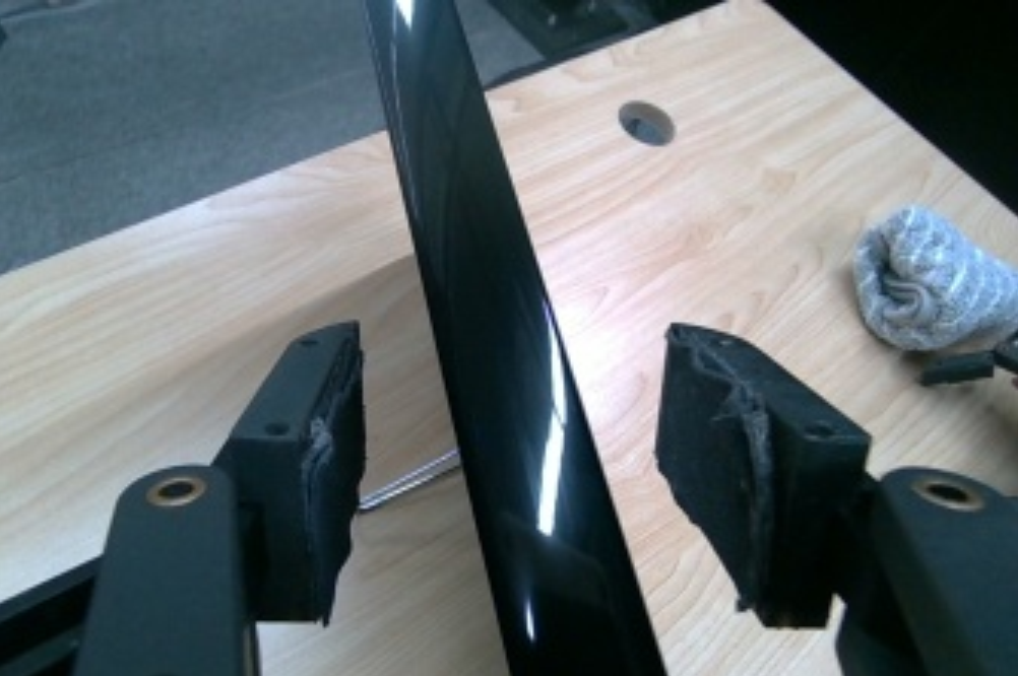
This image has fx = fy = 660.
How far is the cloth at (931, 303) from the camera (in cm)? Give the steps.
Actual size ~ 8.7 cm
Edges: (902, 345), (975, 244)
Apparent size = sqrt((975 - 902)**2 + (345 - 244)**2) = 125 px
Distance = focal length * actual size / apparent size = 660 * 8.7 / 125 = 45.9 cm
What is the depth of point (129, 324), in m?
0.366
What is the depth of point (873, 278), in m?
0.468
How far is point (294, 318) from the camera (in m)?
0.388
